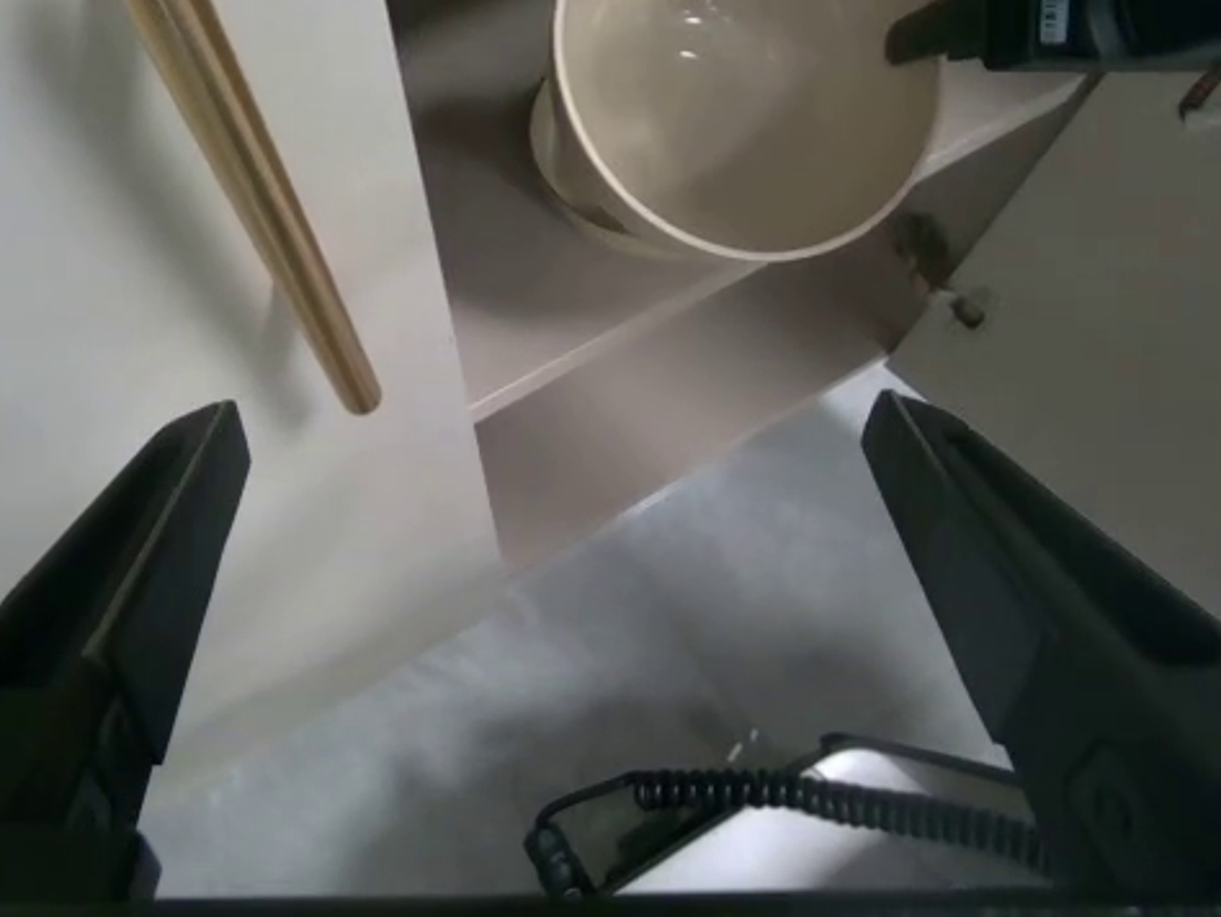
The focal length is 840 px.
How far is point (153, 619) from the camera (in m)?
0.09
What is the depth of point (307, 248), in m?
0.17
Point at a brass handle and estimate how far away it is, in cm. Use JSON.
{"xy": [297, 271], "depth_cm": 17.4}
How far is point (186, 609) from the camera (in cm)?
10.3
